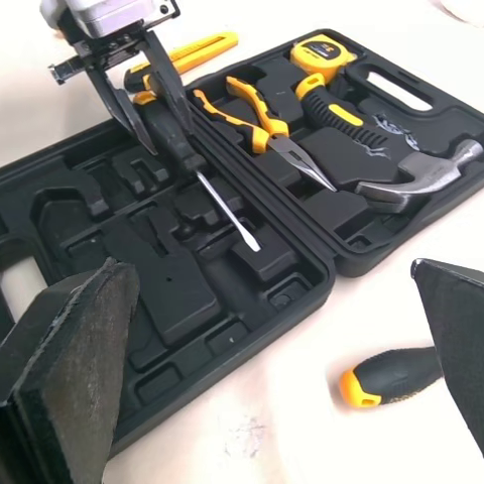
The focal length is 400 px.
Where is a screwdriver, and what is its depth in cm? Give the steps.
Position in the image: (392, 375)
Edge pixels: (383, 352), (396, 401)
Size in pixels = √((396 - 383)² + (401 - 352)²) = 51 px
Physical size ≈ 2.5 cm
Depth = focal length × physical size / size in pixels = 400 × 2.5 / 51 = 19.6 cm
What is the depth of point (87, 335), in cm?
6.8
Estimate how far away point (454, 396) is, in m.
0.082
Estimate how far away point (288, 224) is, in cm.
26.2
